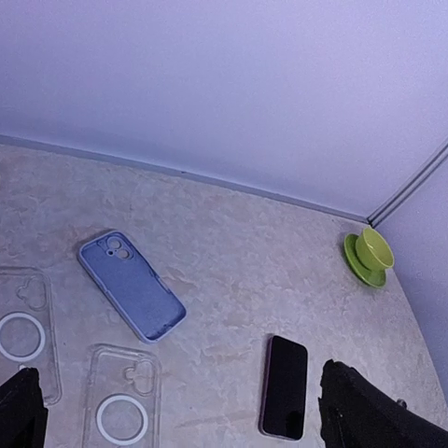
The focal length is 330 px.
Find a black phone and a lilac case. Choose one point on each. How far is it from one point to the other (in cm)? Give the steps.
Black phone: pixel (285, 377), depth ~ 40.3 cm
Lilac case: pixel (119, 270), depth ~ 41.2 cm
Gap in the image plane ~ 26.9 cm
Depth gap = 41.2 - 40.3 = 0.9 cm
Distance = sqrt(gap in the image plane**2 + depth gap**2) = sqrt(26.9**2 + 0.9**2) = 26.9 cm
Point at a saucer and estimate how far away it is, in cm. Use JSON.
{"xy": [374, 279], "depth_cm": 65.1}
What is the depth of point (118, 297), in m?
0.388
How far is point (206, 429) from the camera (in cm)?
32.6
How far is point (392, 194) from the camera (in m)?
0.827
